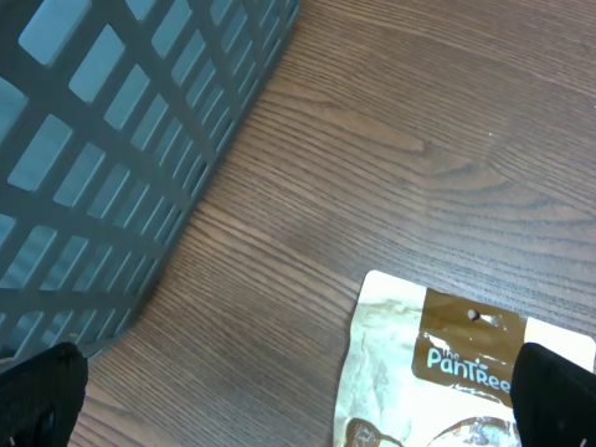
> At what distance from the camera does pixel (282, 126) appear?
That's 330 millimeters.
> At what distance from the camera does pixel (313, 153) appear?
That's 322 millimeters.
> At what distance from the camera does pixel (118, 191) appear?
That's 189 millimeters.
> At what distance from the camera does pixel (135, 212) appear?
That's 214 millimeters.
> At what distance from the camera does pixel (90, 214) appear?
That's 178 millimeters.
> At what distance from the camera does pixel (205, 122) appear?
That's 239 millimeters.
